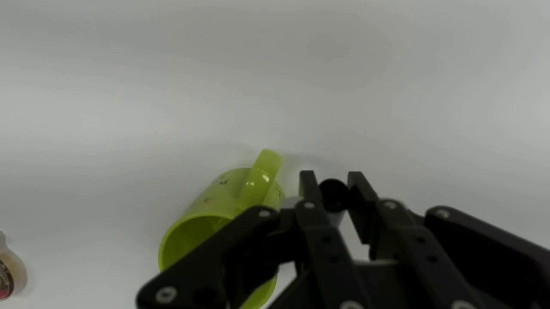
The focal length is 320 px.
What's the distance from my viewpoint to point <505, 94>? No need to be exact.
approx. 25 centimetres
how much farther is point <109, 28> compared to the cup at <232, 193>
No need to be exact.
approx. 4 centimetres
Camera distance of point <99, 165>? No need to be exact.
approx. 32 centimetres
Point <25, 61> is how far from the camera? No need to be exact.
approx. 29 centimetres
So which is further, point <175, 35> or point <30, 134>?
point <30, 134>
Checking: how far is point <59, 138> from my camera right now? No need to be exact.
approx. 31 centimetres
